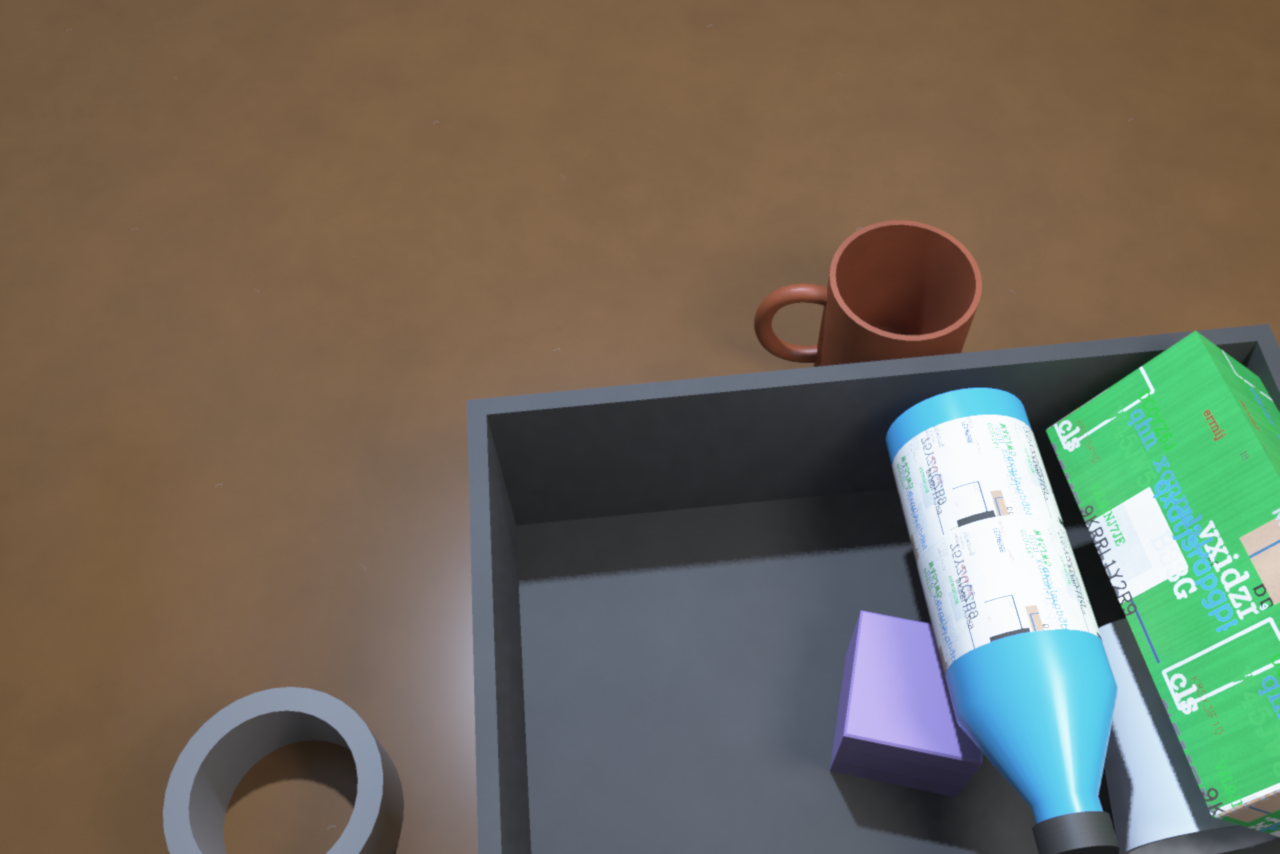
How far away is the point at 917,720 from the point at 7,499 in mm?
508

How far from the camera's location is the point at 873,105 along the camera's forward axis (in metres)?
0.81

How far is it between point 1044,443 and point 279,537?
41.5 centimetres

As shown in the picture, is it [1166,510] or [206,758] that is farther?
[206,758]

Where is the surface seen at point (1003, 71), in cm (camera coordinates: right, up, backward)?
(24.9, 24.4, -82.7)

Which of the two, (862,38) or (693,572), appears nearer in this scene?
(693,572)

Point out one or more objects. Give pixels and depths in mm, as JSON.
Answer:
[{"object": "mug", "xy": [886, 295], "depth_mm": 692}, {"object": "bottle", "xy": [1009, 608], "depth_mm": 493}]

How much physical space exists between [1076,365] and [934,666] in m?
0.16

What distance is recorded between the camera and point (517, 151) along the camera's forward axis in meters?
0.80

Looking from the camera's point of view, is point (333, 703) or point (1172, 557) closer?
point (1172, 557)

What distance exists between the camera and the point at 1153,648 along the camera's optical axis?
1.645 ft

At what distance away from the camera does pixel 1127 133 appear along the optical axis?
79.5 centimetres

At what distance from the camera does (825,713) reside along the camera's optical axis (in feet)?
1.97

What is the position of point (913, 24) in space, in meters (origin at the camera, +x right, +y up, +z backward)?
(0.193, 0.284, -0.853)

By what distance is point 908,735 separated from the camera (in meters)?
0.53

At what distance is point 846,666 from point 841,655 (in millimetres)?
20

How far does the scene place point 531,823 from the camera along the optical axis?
0.58 metres

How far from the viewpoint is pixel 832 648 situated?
24.33 inches
